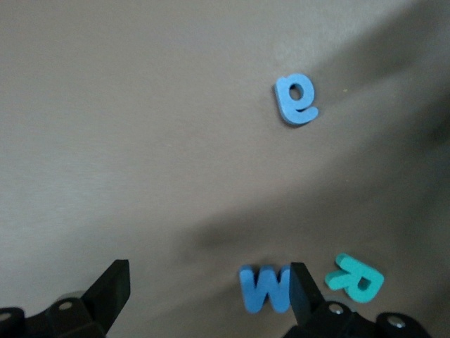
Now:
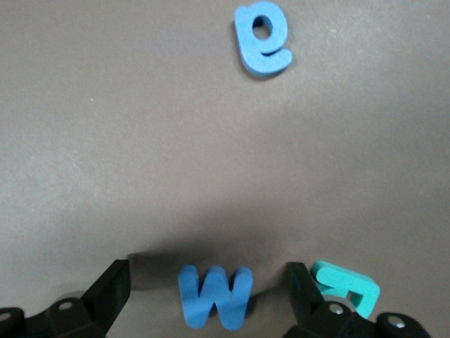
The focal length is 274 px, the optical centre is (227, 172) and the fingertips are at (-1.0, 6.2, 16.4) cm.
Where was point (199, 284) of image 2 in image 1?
[254, 279]
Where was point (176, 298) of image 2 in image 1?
[238, 291]
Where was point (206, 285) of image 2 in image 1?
[259, 280]
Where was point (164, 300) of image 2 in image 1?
[228, 292]
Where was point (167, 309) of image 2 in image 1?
[231, 299]
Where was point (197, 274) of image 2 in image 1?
[253, 271]
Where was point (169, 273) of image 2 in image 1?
[230, 271]
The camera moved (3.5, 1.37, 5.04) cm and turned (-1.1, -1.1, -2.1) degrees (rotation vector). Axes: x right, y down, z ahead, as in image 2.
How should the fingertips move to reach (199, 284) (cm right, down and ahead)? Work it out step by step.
Match in image 1: (254, 279)
Lens distortion: small
Without the rotation = (254, 279) rotated by (1.1, 1.1, 2.1) degrees = (255, 274)
Shift in x = 255 − 199 = 56 px
Pixels from centre = 255 − 227 = 28 px
Depth = (focal length × move right − pixels from centre × move ahead) / shift = (274 × 3.5 − 28 × 5.04) / 56 = (959 − 141.12) / 56 = 817.88 / 56 = 14.6 cm
Right of the camera = (x − centre x) × depth / focal length = (199 − 227) × 14.6 / 274 = -1.5 cm
Down from the camera = (y − centre y) × depth / focal length = (284 − 172) × 14.6 / 274 = 6.0 cm
From the fingertips = (right, down, depth) − fingertips = (-1.5, 6.0, 14.6) − (-1.0, 6.2, 16.4) = (-0.5, -0.2, -1.8) cm
Is that point where the fingertips would close? yes
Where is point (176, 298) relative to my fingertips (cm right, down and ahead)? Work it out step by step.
Match in image 1: (238, 291)
Lens distortion: small
Without the rotation = (238, 291) rotated by (1.1, 1.1, 2.1) degrees = (239, 285)
Shift in x = 239 − 176 = 63 px
Pixels from centre = 239 − 227 = 12 px
Depth = (focal length × move right − pixels from centre × move ahead) / shift = (274 × 3.5 − 12 × 5.04) / 63 = (959 − 60.48) / 63 = 898.52 / 63 = 14.3 cm
Right of the camera = (x − centre x) × depth / focal length = (176 − 227) × 14.3 / 274 = -2.7 cm
Down from the camera = (y − centre y) × depth / focal length = (298 − 172) × 14.3 / 274 = 6.6 cm
From the fingertips = (right, down, depth) − fingertips = (-2.7, 6.6, 14.3) − (-1.0, 6.2, 16.4) = (-1.7, 0.4, -2.1) cm
Is that point where the fingertips would close? yes
